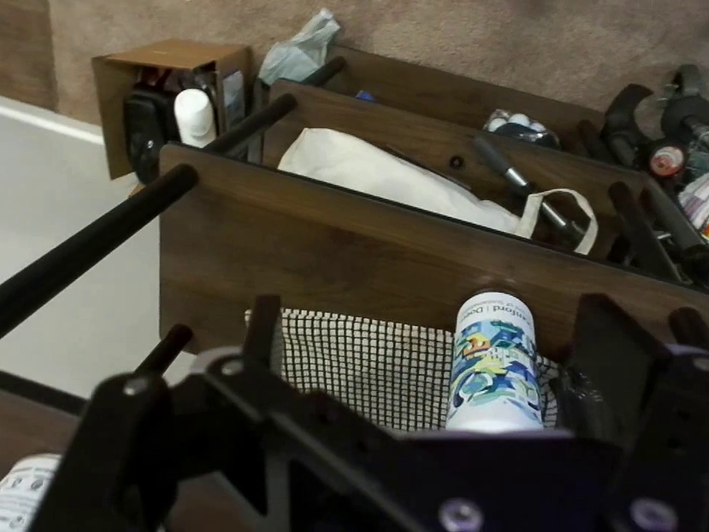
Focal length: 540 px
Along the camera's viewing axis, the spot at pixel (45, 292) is 14 inches out.
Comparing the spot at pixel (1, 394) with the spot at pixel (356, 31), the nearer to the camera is the spot at pixel (1, 394).
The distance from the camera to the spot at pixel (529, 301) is 23 inches.
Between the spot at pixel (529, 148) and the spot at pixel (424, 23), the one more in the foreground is the spot at pixel (529, 148).
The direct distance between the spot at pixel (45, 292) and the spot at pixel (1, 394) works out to 5 inches.
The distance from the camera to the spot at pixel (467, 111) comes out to 46 inches.
